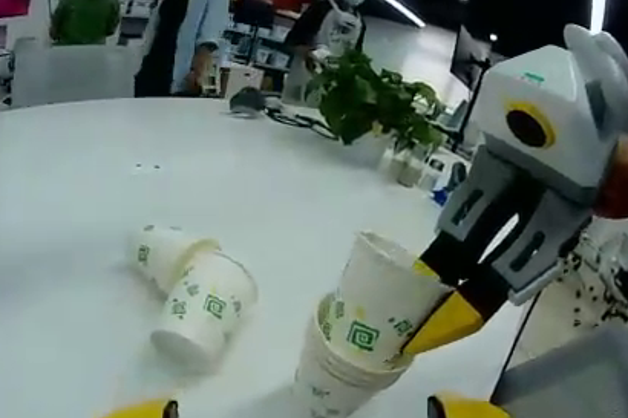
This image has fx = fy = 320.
<question>gripper aperture needed for the paper cup at pixel (386,297), in inches? Roughly is fine.</question>
<answer>2 in</answer>
<question>Of the paper cup at pixel (386,297) and the potted plant, which lies nearer to the camera?</question>
<answer>the paper cup</answer>
